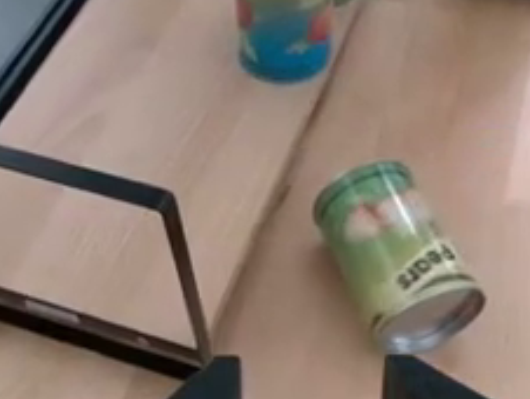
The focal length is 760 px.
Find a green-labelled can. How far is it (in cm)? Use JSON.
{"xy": [420, 296], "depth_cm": 41.1}
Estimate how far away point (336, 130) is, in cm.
56.2
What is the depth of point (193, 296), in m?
0.37
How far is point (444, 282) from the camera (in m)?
0.41
